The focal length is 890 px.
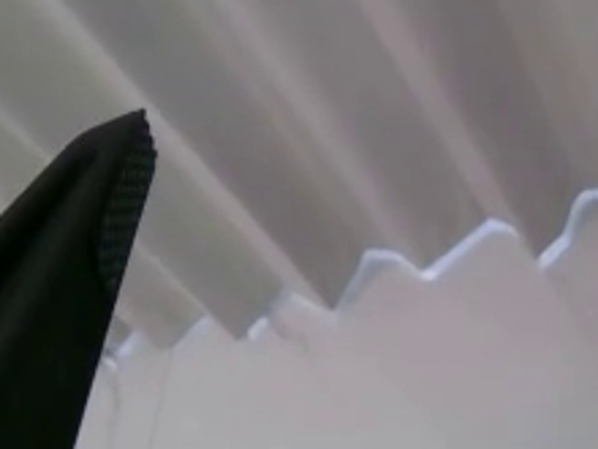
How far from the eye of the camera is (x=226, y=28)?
1153 millimetres

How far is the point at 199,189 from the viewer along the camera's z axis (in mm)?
1335

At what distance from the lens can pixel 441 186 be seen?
133.5 cm

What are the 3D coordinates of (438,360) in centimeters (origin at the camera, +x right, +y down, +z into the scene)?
(21.3, 20.3, 132.0)

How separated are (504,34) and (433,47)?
98 millimetres

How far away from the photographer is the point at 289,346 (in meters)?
1.478

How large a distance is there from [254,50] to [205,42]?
6.5 cm

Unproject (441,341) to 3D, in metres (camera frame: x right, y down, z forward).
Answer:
(0.220, 0.177, 1.337)

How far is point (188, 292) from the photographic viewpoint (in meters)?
1.472

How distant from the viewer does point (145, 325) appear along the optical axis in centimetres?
157.5

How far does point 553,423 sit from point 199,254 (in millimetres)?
606

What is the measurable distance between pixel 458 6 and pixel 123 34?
424mm

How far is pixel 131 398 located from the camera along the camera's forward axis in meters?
1.580

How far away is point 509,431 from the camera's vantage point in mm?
1196

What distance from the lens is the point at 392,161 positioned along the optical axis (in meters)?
1.296

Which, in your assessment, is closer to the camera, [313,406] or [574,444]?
[574,444]

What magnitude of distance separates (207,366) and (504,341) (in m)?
0.523

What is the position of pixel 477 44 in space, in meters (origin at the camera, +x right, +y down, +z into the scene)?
(0.238, -0.238, 1.139)

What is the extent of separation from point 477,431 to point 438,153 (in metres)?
0.399
